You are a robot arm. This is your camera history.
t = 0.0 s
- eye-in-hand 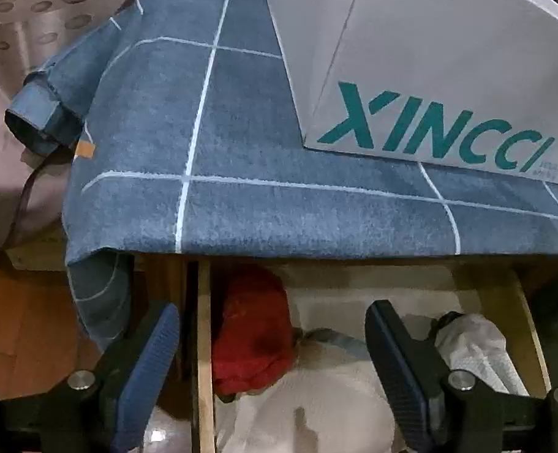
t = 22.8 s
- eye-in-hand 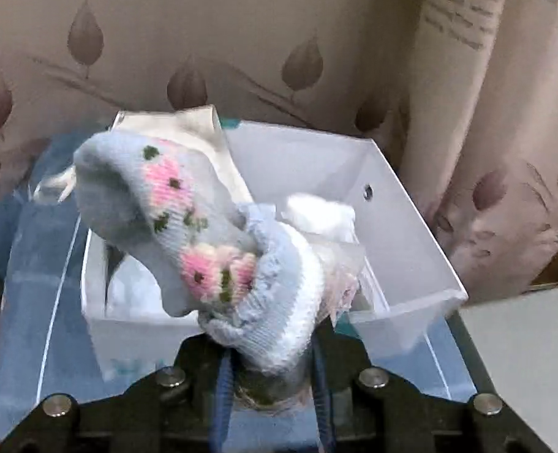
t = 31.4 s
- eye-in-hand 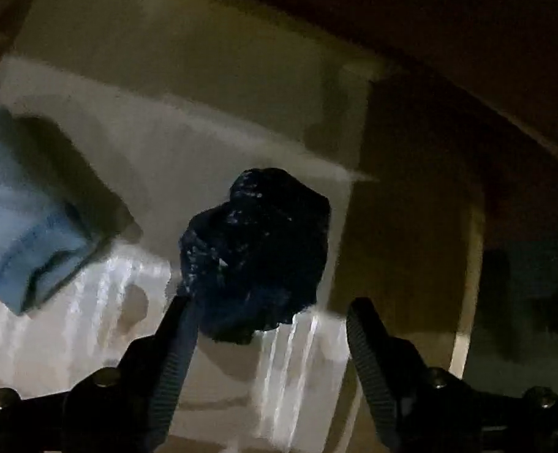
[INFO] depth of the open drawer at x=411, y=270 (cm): 21.6
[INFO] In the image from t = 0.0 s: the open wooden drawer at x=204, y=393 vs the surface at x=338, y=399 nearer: open wooden drawer at x=204, y=393
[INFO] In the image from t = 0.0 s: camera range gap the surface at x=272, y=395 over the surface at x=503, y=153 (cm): 11.9
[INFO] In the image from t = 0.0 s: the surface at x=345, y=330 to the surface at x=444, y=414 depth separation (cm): 32.3
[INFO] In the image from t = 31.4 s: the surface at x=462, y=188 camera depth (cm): 19.4
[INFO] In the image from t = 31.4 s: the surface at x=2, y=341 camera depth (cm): 15.0
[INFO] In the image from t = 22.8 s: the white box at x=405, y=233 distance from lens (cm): 37.7
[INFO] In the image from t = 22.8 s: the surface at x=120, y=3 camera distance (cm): 37.1
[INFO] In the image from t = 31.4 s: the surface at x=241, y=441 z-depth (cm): 18.1
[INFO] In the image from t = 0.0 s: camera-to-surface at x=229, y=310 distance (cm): 31.9
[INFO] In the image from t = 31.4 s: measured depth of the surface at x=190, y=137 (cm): 19.7
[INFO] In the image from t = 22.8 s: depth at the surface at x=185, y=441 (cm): 6.8
